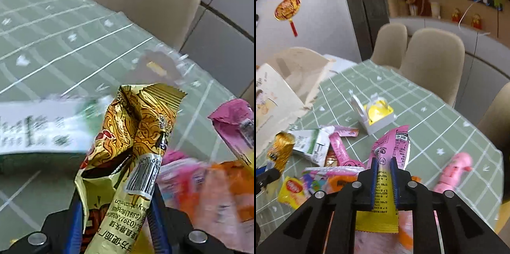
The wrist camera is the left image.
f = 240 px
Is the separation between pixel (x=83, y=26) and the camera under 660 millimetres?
yes
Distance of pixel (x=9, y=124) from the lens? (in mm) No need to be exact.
roughly 182 millimetres
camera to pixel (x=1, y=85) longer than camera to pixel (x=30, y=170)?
yes
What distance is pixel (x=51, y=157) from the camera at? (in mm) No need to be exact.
roughly 182 millimetres
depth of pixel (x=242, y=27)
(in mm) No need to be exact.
roughly 882 millimetres
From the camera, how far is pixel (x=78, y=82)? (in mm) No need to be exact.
roughly 285 millimetres
